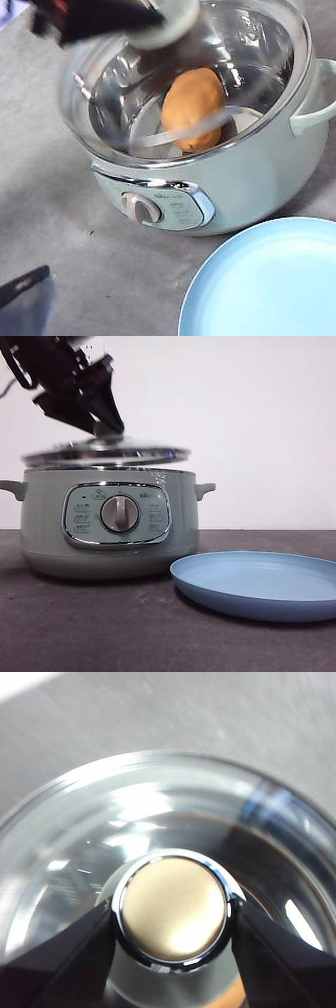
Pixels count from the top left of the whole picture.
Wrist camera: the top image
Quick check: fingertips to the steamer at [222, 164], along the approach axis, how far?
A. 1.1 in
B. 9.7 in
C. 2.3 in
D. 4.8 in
B. 9.7 in

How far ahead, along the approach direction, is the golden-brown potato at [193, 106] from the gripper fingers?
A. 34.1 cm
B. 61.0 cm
A. 34.1 cm

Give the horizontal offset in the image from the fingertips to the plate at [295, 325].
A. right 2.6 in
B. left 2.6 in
A. right 2.6 in

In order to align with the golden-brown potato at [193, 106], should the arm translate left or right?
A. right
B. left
B. left

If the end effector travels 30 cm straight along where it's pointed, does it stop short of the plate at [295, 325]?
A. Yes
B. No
B. No

